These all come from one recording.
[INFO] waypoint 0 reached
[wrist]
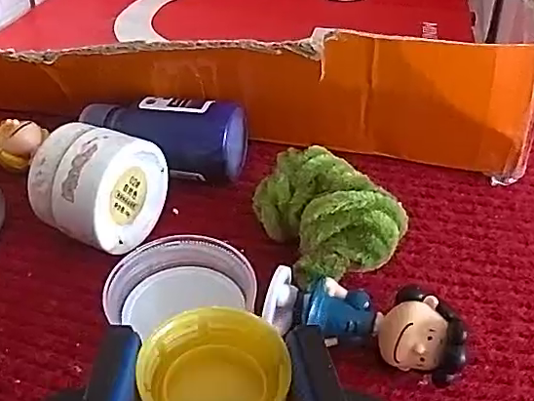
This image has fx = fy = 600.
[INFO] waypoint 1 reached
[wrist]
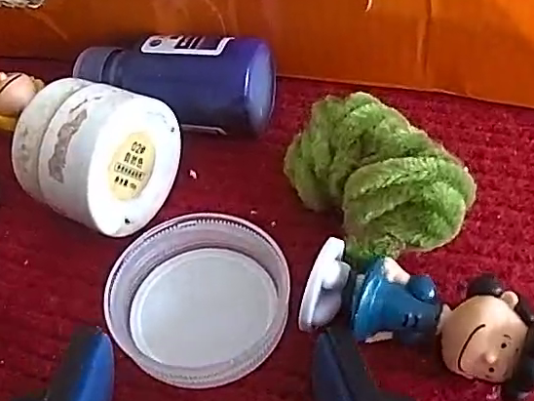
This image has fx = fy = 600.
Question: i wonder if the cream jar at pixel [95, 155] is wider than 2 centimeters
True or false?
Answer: true

